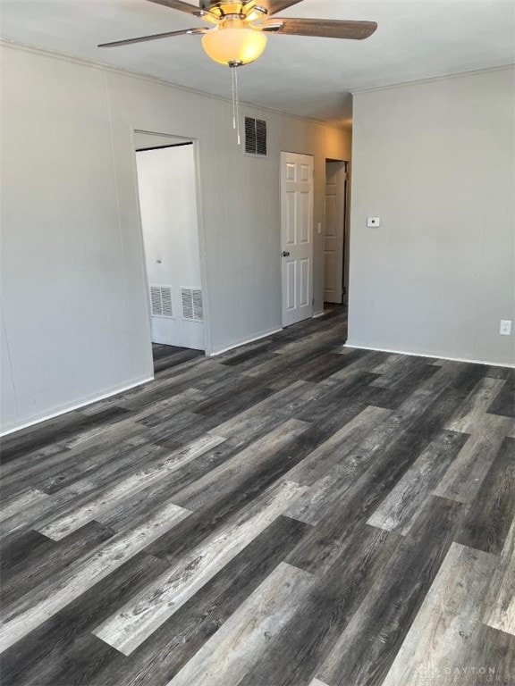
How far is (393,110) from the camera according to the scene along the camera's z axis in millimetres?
4465

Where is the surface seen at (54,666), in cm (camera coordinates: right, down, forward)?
(-67, 108, 158)

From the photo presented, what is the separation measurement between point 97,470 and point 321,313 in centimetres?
459

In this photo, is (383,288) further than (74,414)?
Yes

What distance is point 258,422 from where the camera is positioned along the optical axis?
11.0 ft

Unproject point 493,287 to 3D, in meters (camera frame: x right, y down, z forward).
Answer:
(2.12, -0.50, 4.30)

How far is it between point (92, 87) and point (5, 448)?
2.65m

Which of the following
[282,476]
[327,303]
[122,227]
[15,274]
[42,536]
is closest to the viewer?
[42,536]

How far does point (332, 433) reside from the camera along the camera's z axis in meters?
3.17

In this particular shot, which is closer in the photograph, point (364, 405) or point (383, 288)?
point (364, 405)

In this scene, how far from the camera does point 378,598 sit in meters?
1.82

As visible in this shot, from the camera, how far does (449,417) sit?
3.34 m

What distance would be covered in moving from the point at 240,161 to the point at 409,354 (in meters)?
2.67

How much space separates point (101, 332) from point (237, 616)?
265 cm

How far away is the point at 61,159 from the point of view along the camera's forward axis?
3.41 meters

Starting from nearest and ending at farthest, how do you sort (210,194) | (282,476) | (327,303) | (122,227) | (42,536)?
(42,536) → (282,476) → (122,227) → (210,194) → (327,303)

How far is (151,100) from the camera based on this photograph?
13.1 ft

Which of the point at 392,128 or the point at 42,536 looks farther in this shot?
the point at 392,128

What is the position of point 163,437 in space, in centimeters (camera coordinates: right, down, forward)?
(-63, 63, 320)

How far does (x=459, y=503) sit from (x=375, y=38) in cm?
294

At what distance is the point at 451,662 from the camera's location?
1.55 meters

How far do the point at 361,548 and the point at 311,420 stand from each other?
1.33 metres

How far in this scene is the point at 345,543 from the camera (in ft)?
6.98
